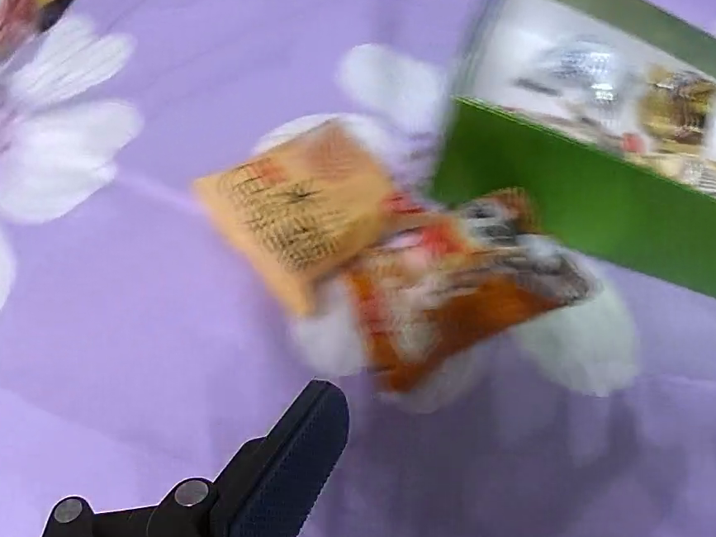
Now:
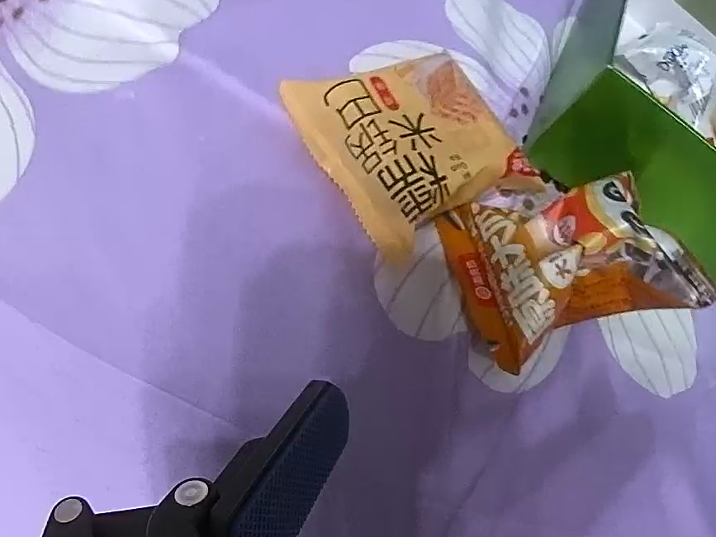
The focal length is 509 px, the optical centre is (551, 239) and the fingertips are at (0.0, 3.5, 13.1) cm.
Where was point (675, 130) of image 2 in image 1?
[551, 140]
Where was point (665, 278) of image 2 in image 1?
[529, 282]
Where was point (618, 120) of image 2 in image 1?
[493, 143]
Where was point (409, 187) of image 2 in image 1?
[292, 248]
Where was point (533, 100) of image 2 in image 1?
[435, 140]
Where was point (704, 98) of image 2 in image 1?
[617, 96]
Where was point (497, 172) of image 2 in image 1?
[382, 216]
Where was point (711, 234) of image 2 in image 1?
[634, 229]
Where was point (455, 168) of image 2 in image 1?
[336, 221]
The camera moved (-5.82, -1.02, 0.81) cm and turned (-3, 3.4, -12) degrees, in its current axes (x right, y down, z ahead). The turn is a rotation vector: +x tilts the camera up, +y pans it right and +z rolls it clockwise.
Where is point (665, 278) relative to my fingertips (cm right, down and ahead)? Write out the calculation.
Match in image 1: (529, 282)
Lens distortion: small
With the camera's turn undone = (529, 282) rotated by (3, -3.4, 12) degrees = (493, 247)
Parallax in x = 493 - 665 = -172 px
Pixels from centre = 493 - 551 = -58 px
Depth = (focal length · move right - pixels from centre · move ahead) / parallax = (509 · (-5.82) - (-58) · 0.81) / (-172) = (-2962.38 - (-46.98)) / (-172) = -2915.4 / (-172) = 16.9 cm
Right of the camera = (x - centre x) · depth / focal length = (665 - 551) · 16.9 / 509 = 3.8 cm
Down from the camera = (y - centre y) · depth / focal length = (278 - 239) · 16.9 / 509 = 1.3 cm
Offset = (right, down, depth) - fingertips = (3.8, 1.3, 16.9) - (0.0, 3.5, 13.1) = (3.8, -2.2, 3.8) cm
Would the fingertips close on that exact spot? no
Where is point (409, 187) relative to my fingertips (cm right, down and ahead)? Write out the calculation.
Match in image 1: (292, 248)
Lens distortion: too large to triangulate
Depth by eye ≈ 16.1 cm
Right of the camera = (x - centre x) · depth / focal length = (409 - 551) · 16.1 / 509 = -4.5 cm
Down from the camera = (y - centre y) · depth / focal length = (187 - 239) · 16.1 / 509 = -1.6 cm
Offset = (right, down, depth) - fingertips = (-4.5, -1.6, 16.1) - (0.0, 3.5, 13.1) = (-4.5, -5.1, 3.0) cm
Would the fingertips close on that exact spot? no
